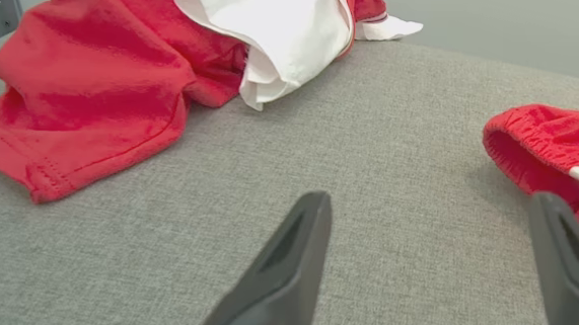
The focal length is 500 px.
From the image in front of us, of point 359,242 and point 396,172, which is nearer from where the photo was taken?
point 359,242

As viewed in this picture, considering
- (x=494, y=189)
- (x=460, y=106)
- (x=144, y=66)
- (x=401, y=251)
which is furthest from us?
(x=460, y=106)

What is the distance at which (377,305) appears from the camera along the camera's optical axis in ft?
0.649

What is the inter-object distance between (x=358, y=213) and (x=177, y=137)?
0.103 metres

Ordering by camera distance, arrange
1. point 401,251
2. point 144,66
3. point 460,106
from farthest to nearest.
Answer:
1. point 460,106
2. point 144,66
3. point 401,251

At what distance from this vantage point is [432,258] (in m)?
0.215

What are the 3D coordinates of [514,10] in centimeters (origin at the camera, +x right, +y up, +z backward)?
(31.5, 21.9, -66.0)

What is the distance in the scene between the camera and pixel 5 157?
0.846ft

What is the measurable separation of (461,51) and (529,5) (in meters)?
0.116

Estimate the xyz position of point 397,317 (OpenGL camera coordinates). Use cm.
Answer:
(4.3, -6.2, -19.3)

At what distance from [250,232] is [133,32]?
0.127 m

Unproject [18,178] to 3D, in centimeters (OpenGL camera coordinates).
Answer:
(-11.3, -0.7, -24.5)

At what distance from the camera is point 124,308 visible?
0.205 metres

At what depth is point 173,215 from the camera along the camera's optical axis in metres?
0.242

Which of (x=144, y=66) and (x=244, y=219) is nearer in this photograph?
(x=244, y=219)

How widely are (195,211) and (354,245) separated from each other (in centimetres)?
7.5

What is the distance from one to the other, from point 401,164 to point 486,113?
9.1 cm

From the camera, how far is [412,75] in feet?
1.181

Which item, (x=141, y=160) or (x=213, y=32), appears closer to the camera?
(x=141, y=160)

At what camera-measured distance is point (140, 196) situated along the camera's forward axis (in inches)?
9.87

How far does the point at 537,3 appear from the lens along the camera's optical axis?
64.5 centimetres

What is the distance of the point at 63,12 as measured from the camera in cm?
30.2

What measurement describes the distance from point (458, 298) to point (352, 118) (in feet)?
0.452
